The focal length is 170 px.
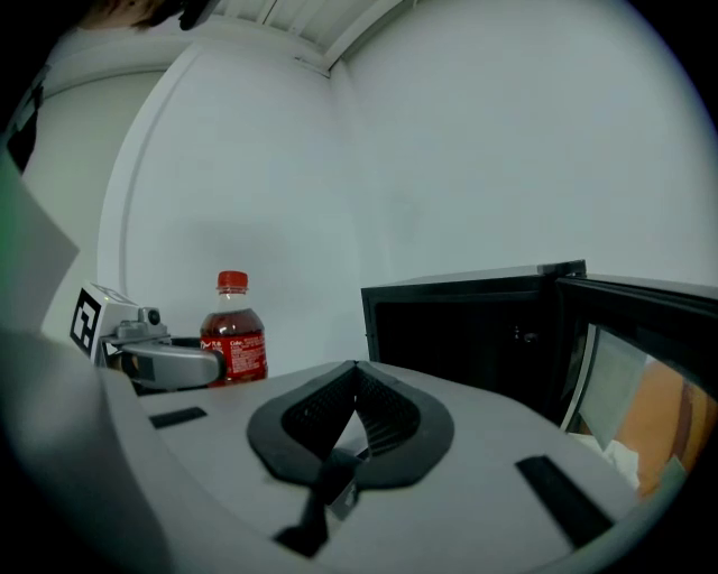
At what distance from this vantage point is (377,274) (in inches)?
30.27

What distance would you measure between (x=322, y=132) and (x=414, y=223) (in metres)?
0.722

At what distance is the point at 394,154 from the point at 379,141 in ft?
0.428

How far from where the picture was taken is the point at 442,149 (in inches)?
19.47

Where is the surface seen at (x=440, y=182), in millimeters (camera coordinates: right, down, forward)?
(296, -373, 532)

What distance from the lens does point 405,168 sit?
2.024ft

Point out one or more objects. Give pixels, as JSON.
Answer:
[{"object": "fridge", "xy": [471, 338]}]

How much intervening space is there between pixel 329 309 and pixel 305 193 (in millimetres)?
509

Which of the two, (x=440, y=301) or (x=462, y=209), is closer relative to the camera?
(x=440, y=301)

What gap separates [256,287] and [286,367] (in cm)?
30.6

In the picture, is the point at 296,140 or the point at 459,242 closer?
the point at 459,242

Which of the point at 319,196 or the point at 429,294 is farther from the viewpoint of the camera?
the point at 319,196

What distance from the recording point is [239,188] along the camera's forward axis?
487 millimetres

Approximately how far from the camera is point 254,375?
12.5cm

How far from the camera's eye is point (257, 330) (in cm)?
14.0

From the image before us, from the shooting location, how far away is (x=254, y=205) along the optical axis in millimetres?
523

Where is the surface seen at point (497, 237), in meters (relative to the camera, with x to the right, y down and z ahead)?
(0.431, -0.147, 0.434)

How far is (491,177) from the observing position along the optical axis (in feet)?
1.330
